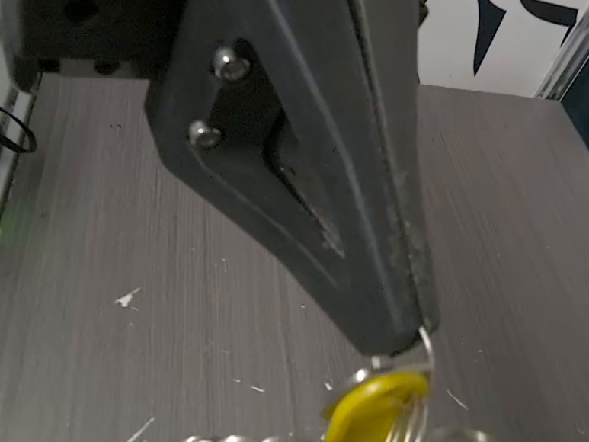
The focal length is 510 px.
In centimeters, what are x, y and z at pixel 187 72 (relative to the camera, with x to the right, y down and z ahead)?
(-2.2, -3.1, 11.8)

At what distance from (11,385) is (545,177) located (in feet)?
1.998

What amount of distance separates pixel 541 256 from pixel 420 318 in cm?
53.7

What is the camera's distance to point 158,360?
429mm

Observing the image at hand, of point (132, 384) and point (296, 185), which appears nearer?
point (296, 185)

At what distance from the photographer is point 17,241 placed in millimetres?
475

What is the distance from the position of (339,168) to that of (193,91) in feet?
0.138

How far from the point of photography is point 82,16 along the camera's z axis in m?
0.114

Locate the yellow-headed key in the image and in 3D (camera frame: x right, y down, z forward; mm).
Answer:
(373, 408), at (17, 36, 105)

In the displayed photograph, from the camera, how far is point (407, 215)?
9.6 cm

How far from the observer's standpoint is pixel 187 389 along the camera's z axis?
41.9cm

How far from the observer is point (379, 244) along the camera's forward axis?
0.094m

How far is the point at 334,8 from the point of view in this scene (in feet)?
0.318

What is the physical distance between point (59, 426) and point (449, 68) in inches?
26.29

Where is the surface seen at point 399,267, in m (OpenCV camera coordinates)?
(0.020, 0.008, 0.093)

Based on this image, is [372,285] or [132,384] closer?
[372,285]

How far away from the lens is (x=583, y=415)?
0.447 m
